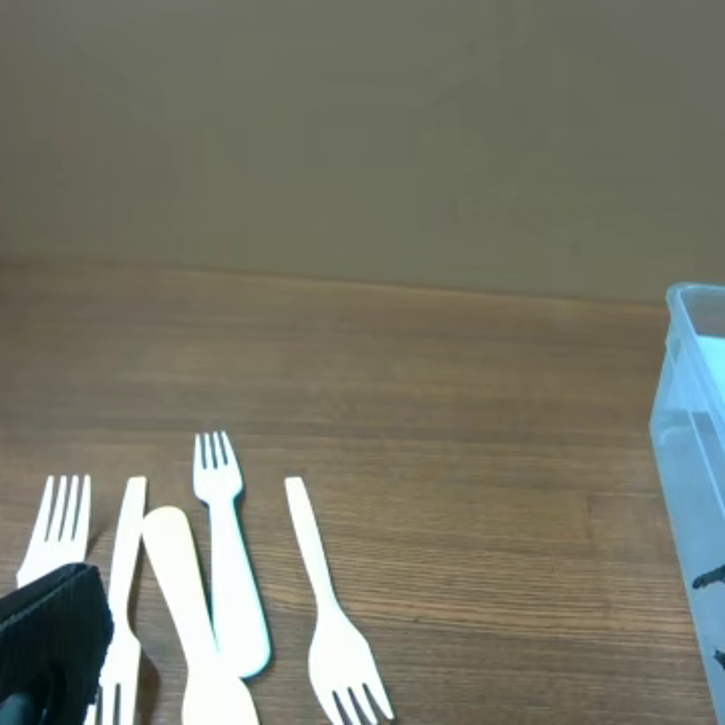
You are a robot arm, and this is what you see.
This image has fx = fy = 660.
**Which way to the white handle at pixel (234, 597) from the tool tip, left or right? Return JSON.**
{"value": "left"}

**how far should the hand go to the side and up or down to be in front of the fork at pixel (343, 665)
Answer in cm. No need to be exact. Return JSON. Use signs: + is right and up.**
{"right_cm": -3, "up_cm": -16}

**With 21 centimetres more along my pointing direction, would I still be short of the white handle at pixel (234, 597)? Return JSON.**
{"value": false}

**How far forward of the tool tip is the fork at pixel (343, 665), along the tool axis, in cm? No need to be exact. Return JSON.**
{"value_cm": 12}

